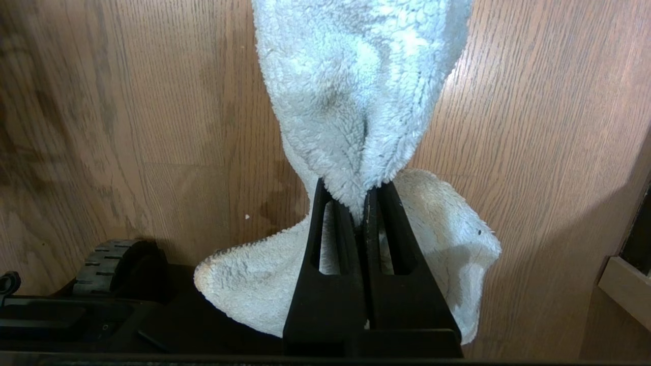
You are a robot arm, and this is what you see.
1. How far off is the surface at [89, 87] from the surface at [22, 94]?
10.5 centimetres.
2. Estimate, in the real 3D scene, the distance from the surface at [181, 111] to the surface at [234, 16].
15.2 centimetres.
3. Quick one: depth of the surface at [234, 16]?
41.3 centimetres.
